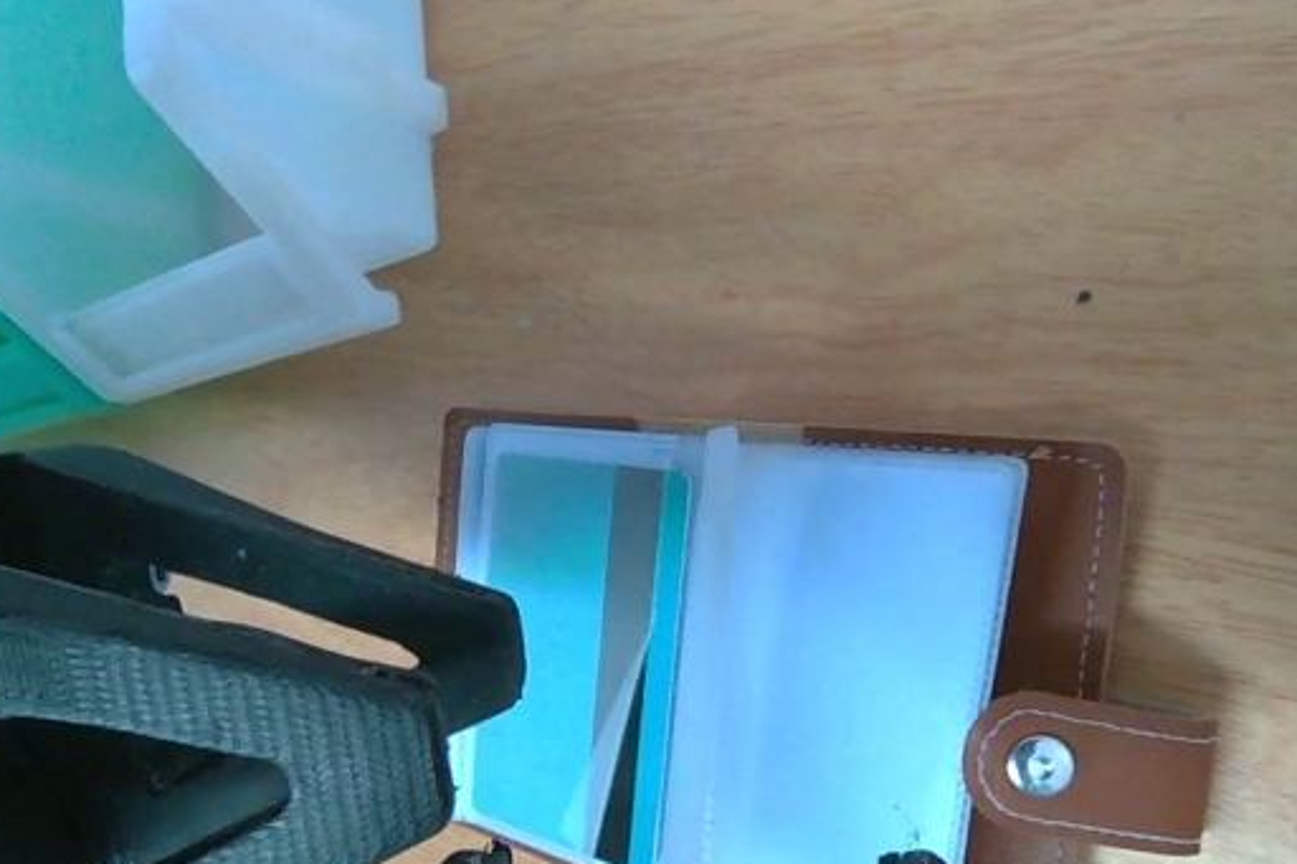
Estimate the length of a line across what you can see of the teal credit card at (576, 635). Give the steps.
Real span: about 8.6 cm
Endpoints: (558, 848), (591, 464)
Span in pixels = sqrt((591 - 558)^2 + (848 - 464)^2) = 385 px
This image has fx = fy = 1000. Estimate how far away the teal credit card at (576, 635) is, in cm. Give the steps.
Distance from the camera = focal length * real span / span in pixels = 1000 * 8.6 / 385 = 22.3 cm
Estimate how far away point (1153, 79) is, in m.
0.158
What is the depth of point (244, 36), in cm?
19.6
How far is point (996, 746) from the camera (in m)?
0.151
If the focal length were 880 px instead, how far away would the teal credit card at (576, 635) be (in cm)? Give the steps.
Distance from the camera = focal length * real span / span in pixels = 880 * 8.6 / 385 = 19.7 cm
